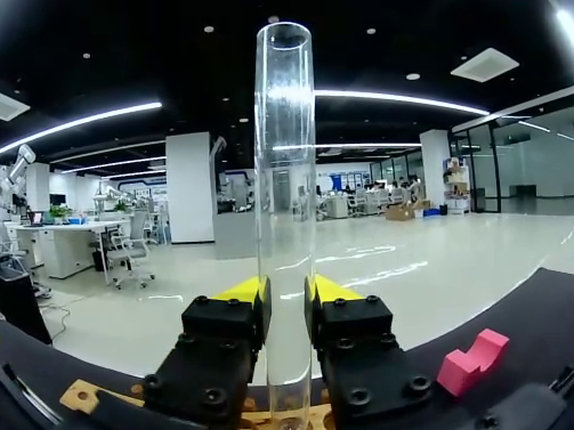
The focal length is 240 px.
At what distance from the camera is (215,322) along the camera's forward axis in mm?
73

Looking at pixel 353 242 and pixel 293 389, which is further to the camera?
pixel 353 242

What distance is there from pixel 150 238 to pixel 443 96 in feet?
22.22

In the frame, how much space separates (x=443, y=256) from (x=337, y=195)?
3.18m

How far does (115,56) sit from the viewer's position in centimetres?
207.1

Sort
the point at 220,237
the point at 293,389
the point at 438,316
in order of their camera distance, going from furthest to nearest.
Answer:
the point at 220,237 → the point at 438,316 → the point at 293,389

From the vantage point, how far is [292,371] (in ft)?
0.30

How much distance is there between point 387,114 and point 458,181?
246.5cm

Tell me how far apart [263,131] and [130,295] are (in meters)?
2.80

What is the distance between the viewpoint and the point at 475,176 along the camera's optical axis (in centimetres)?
461.9

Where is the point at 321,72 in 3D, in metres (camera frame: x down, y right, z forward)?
(-2.247, 0.535, 3.313)

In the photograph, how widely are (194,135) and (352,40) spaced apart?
3.62 meters

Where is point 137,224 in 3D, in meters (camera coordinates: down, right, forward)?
(0.165, -1.947, 2.721)

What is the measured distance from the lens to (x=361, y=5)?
191.1 centimetres

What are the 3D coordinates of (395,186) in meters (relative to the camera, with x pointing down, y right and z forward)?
(-0.662, 2.663, 5.492)

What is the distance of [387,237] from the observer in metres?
3.99

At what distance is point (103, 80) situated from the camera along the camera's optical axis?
241.3cm

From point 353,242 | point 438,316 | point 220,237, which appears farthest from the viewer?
point 353,242

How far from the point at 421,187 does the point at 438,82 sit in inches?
112.04

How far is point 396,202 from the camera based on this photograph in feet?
18.27

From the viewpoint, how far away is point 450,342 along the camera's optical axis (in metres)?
0.24

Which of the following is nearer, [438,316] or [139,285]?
[438,316]

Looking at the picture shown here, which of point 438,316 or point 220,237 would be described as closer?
point 438,316
